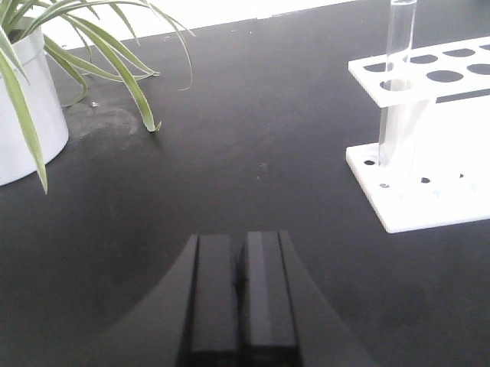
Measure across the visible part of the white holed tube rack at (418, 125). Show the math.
Actual size ≈ 14.1 cm
Edges: (418, 49), (418, 228)
Size in the image = 228 − 49 = 179 px
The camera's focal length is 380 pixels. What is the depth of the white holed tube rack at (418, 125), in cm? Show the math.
Depth = focal length × actual size ÷ size in the image = 380 × 14.1 ÷ 179 = 29.9 cm
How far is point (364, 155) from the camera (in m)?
0.345
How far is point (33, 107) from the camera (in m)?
0.383
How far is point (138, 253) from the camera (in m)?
0.296
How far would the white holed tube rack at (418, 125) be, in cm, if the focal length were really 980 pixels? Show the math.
Depth = focal length × actual size ÷ size in the image = 980 × 14.1 ÷ 179 = 77.2 cm
